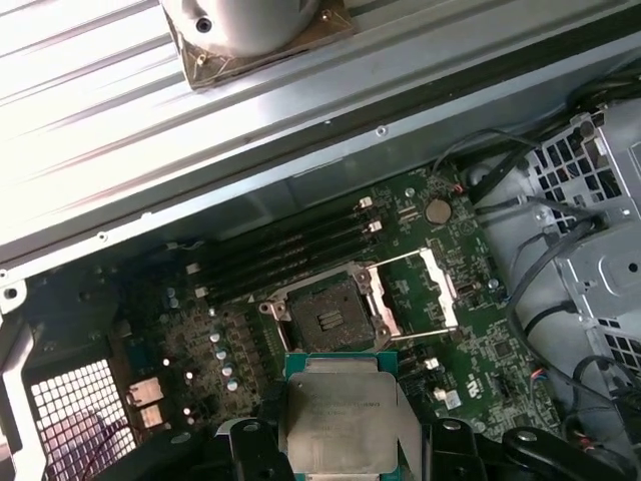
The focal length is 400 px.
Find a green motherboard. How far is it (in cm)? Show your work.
Location: (386, 268)
Edge pixels: (168, 384), (505, 291)
Size in pixels = sqrt((505 - 168)^2 + (384 - 291)^2) = 350 px
True size: about 28.0 cm
Depth = focal length * true size / size in pixels = 400 * 28.0 / 350 = 32.0 cm
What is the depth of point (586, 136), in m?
0.26
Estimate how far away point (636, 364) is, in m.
0.30
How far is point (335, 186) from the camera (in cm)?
29.8
